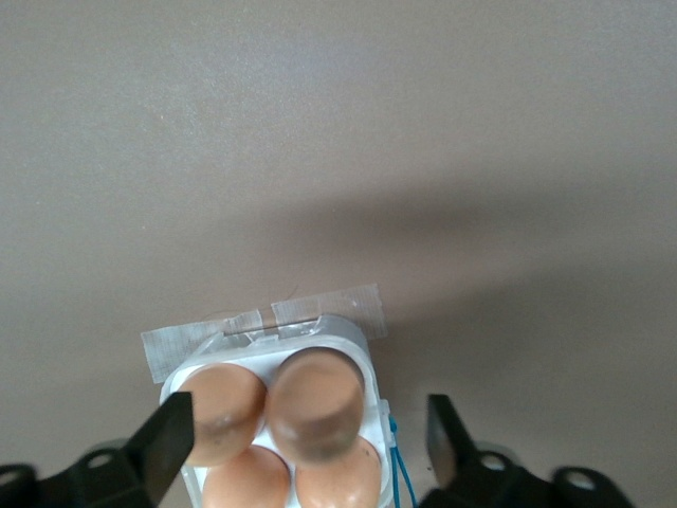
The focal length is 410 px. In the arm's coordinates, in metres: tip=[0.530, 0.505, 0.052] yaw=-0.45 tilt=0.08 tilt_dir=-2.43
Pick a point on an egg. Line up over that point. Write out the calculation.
Egg: at (229, 394)
Spot straight below the gripper: (316, 392)
Offset right in the image: about -0.039 m
Offset up in the image: about -0.003 m
Image right, in the arm's axes = (cos(yaw), sin(yaw)) = (cos(-0.45), sin(-0.45)) = (0.900, -0.435)
Image up, in the arm's axes = (-sin(yaw), cos(yaw)) = (0.435, 0.900)
Move = offset right * image right + offset up * image up = -0.039 * (0.900, -0.435) + (-0.003) * (0.435, 0.900) = (-0.036, 0.014) m
New position = tip + move = (0.530, 0.505) + (-0.036, 0.014) = (0.494, 0.519) m
Distance to move = sqrt((-0.036)^2 + 0.014^2) = 0.039 m
Lined up to begin with (within 0.02 m)? 0.039 >= 0.02, so no
